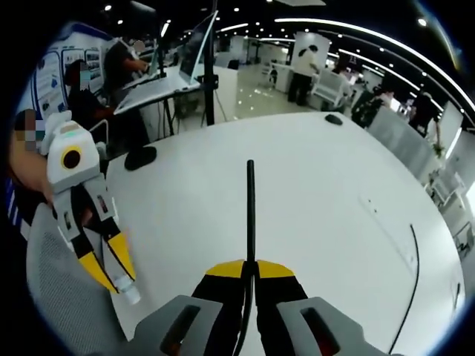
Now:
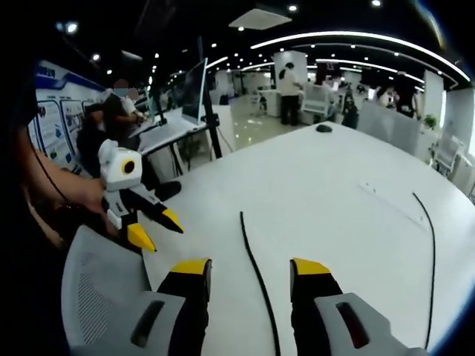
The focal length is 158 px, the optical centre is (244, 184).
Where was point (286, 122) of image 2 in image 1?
[292, 100]
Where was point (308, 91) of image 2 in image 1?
[323, 76]
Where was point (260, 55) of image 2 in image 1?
[282, 29]
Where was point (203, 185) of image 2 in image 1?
[182, 157]
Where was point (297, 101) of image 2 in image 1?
[309, 83]
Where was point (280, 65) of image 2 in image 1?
[300, 44]
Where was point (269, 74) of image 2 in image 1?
[286, 50]
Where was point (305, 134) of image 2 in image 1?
[312, 120]
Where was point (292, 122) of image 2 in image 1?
[299, 101]
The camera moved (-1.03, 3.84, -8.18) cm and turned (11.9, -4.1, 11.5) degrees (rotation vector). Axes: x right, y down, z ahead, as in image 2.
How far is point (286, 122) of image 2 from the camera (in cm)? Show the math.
Same point in image 1: (292, 100)
Lens distortion: too large to triangulate
Estimated depth ≈ 332.7 cm
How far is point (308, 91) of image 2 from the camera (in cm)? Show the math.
Same point in image 1: (323, 76)
Lens distortion: too large to triangulate
Estimated depth ≈ 234.9 cm
